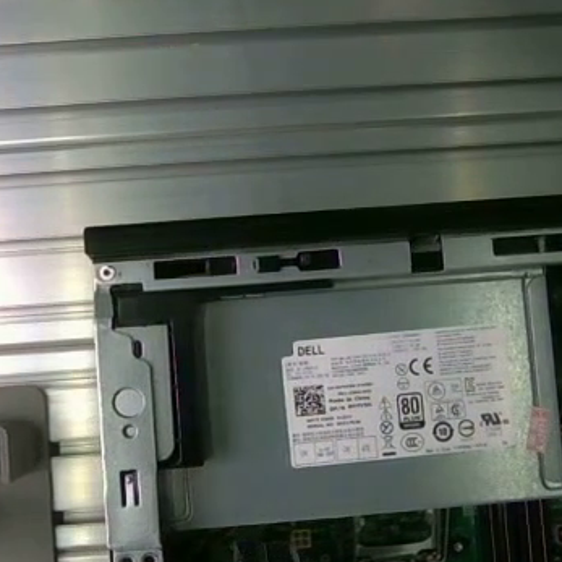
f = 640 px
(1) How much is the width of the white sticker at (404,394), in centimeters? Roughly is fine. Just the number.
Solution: 4
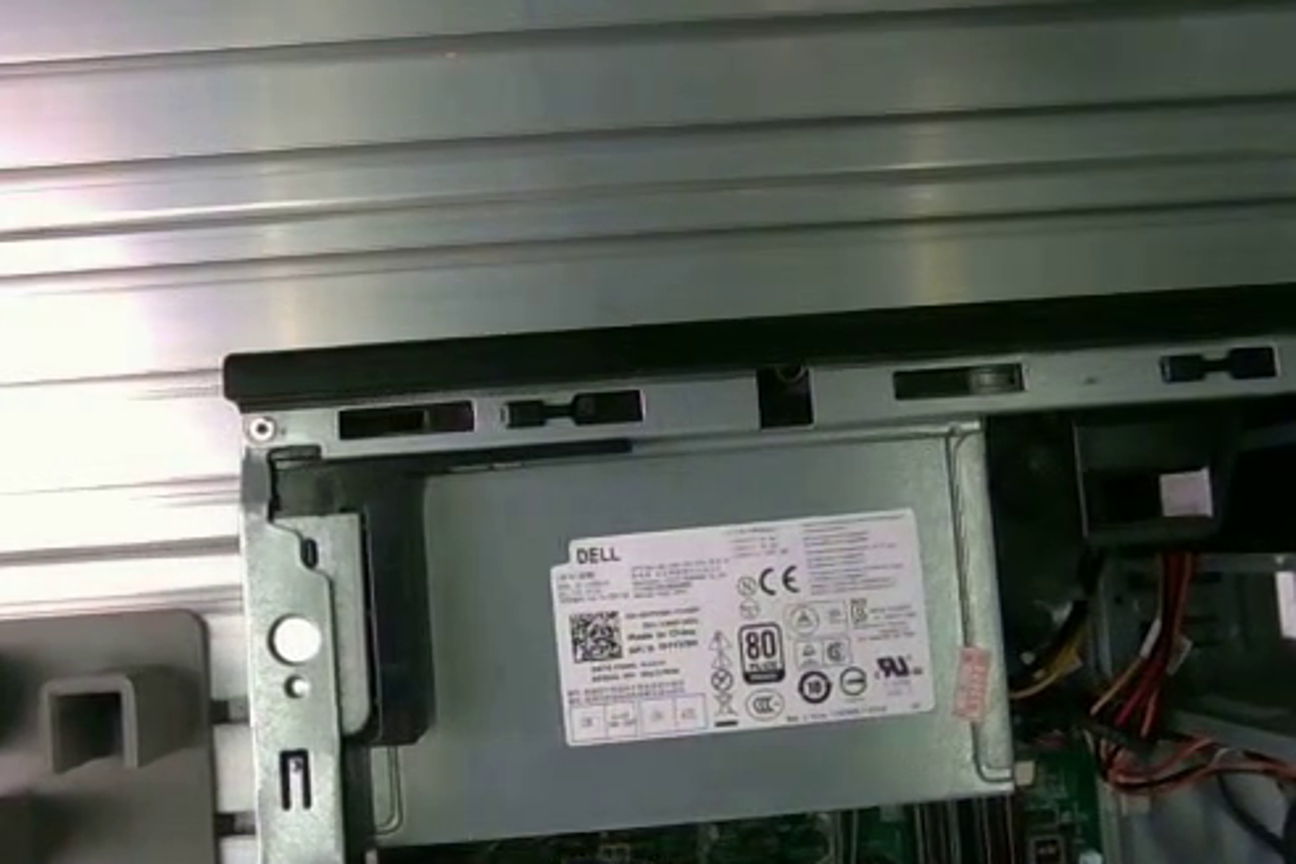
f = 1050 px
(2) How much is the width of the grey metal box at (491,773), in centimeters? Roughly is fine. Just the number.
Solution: 8
